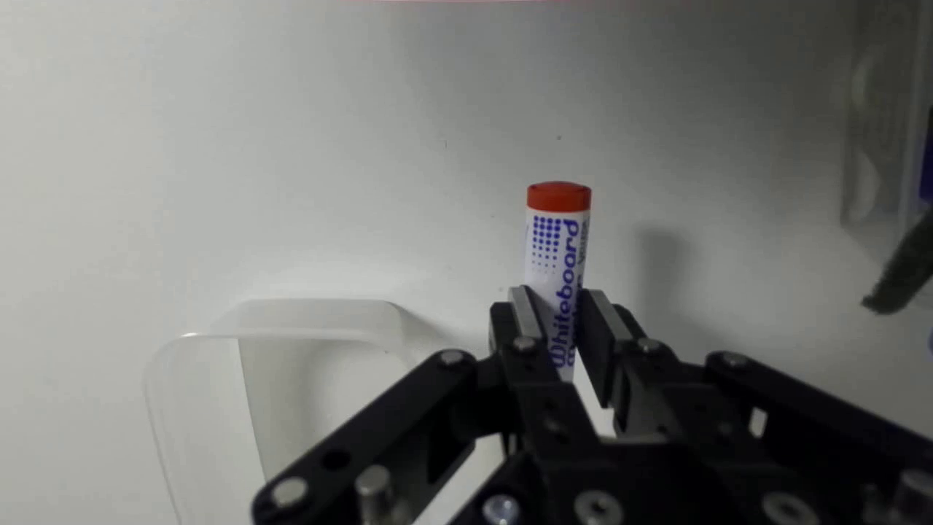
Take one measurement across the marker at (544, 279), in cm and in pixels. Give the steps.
Real size: about 1.8 cm
Edge pixels: (524, 278), (581, 282)
Size in the image = sqrt((581 - 524)^2 + (282 - 278)^2) = 57 px
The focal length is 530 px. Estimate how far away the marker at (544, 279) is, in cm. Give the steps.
Depth = focal length * real size / size in the image = 530 * 1.8 / 57 = 16.7 cm
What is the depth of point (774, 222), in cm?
24.8
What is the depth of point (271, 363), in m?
0.268
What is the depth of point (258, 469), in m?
0.296
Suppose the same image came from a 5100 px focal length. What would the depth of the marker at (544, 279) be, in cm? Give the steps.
Depth = focal length * real size / size in the image = 5100 * 1.8 / 57 = 161.1 cm
